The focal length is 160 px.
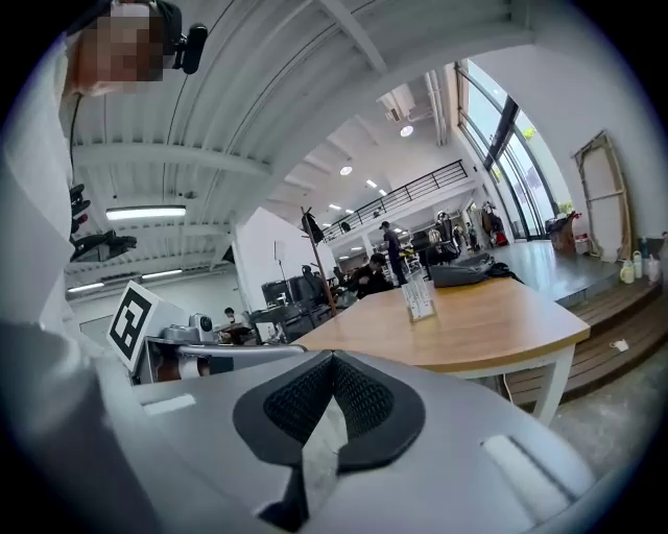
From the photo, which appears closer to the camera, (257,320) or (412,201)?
(257,320)

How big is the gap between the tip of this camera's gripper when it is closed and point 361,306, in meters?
1.051

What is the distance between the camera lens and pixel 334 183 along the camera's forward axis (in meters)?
6.332

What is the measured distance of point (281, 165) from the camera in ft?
6.194

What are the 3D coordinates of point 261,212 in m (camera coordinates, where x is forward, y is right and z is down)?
(3.706, -1.887, -1.507)

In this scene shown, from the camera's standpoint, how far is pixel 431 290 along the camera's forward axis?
853 millimetres

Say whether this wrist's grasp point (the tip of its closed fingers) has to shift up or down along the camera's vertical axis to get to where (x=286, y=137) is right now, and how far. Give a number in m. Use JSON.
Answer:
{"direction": "up", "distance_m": 1.777}

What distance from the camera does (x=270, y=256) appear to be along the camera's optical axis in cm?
356.8

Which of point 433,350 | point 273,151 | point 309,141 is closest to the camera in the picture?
point 433,350

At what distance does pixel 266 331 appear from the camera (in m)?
2.556

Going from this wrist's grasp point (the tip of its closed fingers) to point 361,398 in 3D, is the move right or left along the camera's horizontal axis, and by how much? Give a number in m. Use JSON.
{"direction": "right", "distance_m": 0.021}

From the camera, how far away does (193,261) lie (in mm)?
3627

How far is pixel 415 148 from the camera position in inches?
196.16

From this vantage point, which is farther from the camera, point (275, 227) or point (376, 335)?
point (275, 227)

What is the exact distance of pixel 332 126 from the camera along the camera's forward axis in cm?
143.2

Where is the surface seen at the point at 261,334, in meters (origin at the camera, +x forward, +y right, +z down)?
(2.646, -1.355, 1.178)

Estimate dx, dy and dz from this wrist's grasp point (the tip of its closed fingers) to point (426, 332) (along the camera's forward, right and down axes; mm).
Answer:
(328, 294, 140)

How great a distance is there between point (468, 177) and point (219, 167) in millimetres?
7154

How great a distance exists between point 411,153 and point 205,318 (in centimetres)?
767.8

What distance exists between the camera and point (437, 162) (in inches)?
190.27

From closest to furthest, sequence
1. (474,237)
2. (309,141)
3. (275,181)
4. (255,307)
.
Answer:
1. (309,141)
2. (275,181)
3. (255,307)
4. (474,237)

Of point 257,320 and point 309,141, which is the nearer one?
point 309,141

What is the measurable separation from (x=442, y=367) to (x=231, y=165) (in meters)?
2.543

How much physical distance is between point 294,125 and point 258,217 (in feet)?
8.288

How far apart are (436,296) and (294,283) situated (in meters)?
3.107

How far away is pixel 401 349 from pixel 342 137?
21.722ft

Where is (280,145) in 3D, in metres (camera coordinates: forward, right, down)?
(1.730, -0.734, -1.689)
